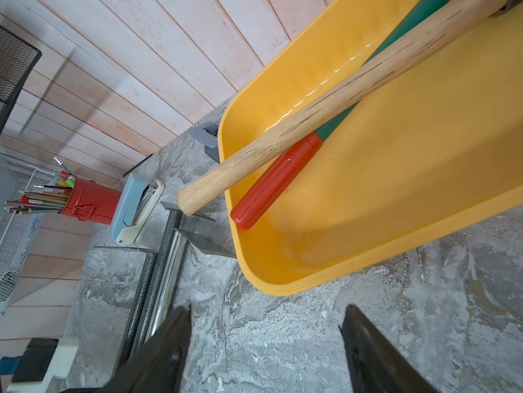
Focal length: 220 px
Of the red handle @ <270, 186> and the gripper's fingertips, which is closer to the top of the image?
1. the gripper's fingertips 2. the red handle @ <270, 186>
2
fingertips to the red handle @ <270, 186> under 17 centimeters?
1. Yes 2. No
1
